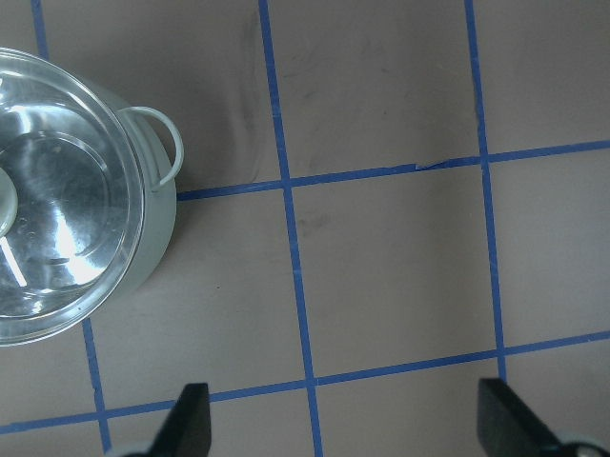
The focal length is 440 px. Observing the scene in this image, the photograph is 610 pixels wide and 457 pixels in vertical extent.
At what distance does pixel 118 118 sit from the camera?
0.36 metres

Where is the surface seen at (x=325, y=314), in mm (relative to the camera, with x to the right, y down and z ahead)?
(17, 106, 521)

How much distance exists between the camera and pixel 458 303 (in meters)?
0.53

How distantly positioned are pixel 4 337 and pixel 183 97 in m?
0.29

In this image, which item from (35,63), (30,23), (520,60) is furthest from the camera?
(520,60)

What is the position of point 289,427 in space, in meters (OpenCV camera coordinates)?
(-0.026, 0.242, 0.527)

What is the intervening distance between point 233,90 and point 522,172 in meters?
0.35

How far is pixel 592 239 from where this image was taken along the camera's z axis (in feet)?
1.78

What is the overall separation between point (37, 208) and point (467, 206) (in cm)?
47.2

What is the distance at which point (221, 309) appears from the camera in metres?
0.51

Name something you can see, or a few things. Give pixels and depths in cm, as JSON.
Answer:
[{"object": "lid", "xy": [67, 209], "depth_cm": 45.0}]

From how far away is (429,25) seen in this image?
0.51 meters

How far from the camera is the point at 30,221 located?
0.45 meters

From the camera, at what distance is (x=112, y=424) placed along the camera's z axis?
20.02 inches

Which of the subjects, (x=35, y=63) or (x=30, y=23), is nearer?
(x=35, y=63)

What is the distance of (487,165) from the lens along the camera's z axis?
524mm

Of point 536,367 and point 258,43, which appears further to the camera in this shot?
point 536,367

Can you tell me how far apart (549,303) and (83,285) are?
21.09 inches
